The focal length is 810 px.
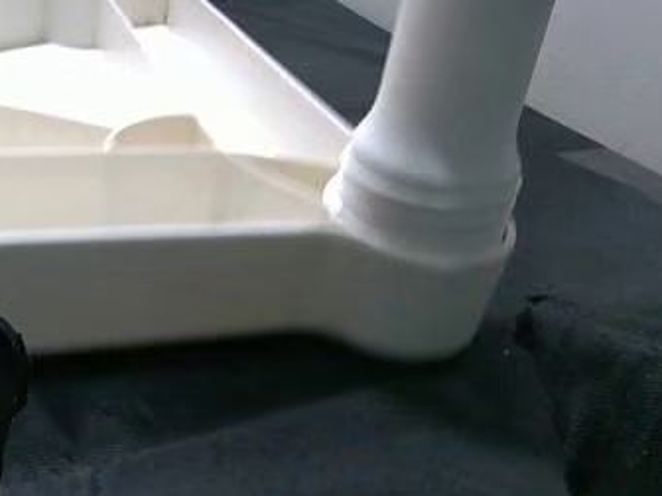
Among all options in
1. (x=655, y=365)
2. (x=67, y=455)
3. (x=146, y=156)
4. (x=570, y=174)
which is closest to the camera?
(x=655, y=365)

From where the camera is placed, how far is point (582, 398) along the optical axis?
94 mm

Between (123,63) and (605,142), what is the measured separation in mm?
276

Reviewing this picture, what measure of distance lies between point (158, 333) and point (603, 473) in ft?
0.485

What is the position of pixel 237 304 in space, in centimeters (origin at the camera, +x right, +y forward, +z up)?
(-2.6, 22.1, -1.5)

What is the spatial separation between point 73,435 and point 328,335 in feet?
0.273

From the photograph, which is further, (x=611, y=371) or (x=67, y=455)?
(x=67, y=455)

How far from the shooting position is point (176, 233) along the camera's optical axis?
7.92 inches

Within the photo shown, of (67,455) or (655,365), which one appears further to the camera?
(67,455)

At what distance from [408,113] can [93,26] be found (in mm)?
274

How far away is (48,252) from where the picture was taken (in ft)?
0.613

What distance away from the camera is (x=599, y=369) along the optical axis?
9.2 cm

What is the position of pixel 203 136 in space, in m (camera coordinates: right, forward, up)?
(-0.043, 0.268, 0.037)

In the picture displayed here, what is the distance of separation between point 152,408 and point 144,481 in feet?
0.083

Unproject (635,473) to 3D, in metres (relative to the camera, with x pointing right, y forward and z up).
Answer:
(0.030, 0.083, -0.022)

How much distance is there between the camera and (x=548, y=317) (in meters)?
0.104

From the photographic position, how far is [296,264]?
22.3 cm

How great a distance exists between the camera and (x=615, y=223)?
0.372 metres

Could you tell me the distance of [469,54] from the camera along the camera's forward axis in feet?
0.680

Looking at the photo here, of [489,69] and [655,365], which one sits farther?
[489,69]

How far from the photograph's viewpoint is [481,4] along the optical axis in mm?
202

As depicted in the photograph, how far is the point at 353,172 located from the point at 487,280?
0.050 meters

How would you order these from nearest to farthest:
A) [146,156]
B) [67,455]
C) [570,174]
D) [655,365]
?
1. [655,365]
2. [67,455]
3. [146,156]
4. [570,174]
